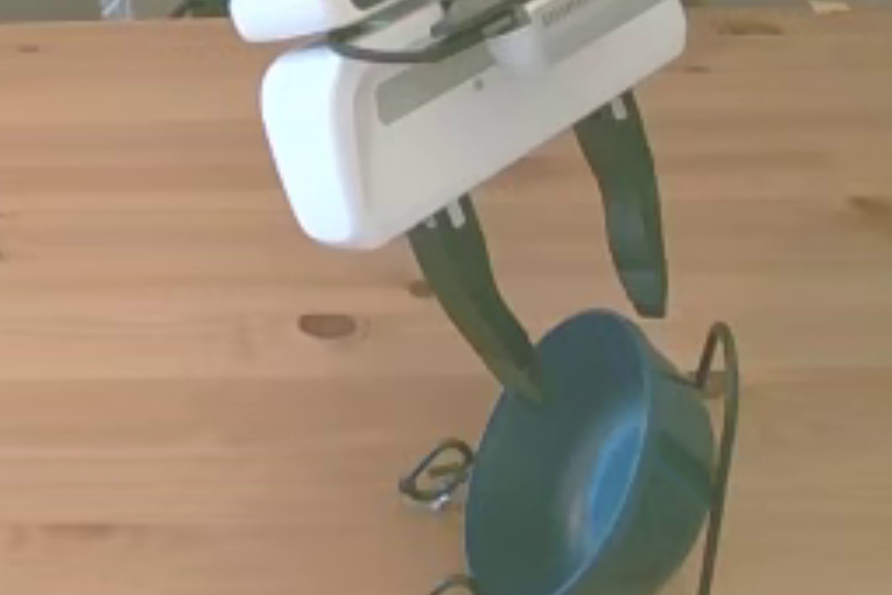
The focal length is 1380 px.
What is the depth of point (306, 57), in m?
0.492
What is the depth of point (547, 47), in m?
0.546
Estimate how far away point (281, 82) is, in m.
0.501
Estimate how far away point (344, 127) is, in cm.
48.7
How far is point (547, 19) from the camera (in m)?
0.548
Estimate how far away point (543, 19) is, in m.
0.549
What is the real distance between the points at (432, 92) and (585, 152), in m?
0.106
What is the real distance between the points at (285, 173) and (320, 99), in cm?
4.2
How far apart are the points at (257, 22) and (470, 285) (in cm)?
13.0
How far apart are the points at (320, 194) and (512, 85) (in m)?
0.094
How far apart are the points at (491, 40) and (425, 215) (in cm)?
7.4
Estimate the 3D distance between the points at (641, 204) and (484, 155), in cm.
9.3
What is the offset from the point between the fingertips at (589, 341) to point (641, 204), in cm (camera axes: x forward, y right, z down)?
0.5, 2.3, -5.6
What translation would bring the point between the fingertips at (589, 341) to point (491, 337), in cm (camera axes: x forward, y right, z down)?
-3.9, -4.7, -0.8
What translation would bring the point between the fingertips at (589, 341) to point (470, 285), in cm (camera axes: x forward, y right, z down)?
-4.6, -5.6, -2.9
